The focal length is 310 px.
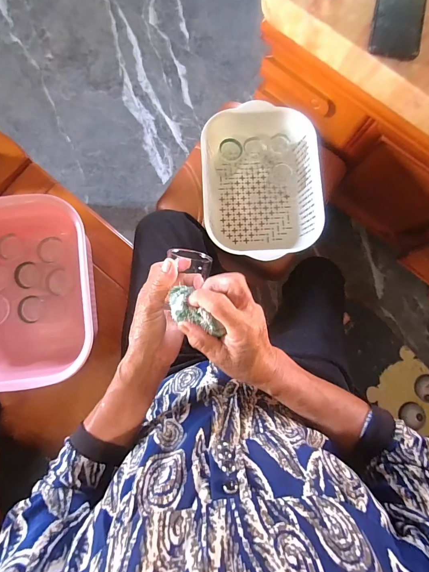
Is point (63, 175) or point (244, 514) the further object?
point (63, 175)

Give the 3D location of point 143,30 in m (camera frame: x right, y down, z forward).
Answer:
(-0.257, -0.929, 1.075)

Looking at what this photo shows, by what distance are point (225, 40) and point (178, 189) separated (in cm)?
83.2

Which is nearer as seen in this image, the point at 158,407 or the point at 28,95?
the point at 158,407

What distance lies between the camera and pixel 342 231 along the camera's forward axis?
101.8 centimetres

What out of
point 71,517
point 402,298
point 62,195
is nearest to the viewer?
point 71,517

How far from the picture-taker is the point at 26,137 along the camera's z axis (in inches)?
40.65

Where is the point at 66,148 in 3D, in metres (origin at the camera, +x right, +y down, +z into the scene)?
(-0.498, -0.465, 1.014)

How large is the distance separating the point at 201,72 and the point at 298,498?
1.25m

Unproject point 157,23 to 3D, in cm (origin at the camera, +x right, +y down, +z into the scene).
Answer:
(-20.8, -96.5, 108.8)

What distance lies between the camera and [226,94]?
1.10 meters

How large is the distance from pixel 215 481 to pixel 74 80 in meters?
1.28

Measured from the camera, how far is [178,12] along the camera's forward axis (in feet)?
3.63

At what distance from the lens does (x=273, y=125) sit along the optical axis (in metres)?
0.60

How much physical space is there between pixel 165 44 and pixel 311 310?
111.8 centimetres

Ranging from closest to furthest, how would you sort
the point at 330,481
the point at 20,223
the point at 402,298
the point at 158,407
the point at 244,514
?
the point at 244,514 → the point at 330,481 → the point at 158,407 → the point at 20,223 → the point at 402,298

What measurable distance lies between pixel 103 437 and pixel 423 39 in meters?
0.70

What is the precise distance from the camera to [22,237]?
541 mm

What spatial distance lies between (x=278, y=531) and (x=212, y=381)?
0.652 ft

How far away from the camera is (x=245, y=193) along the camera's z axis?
0.66m

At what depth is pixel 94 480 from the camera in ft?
1.10

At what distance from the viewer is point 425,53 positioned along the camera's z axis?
17.94 inches

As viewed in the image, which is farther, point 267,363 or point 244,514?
point 267,363
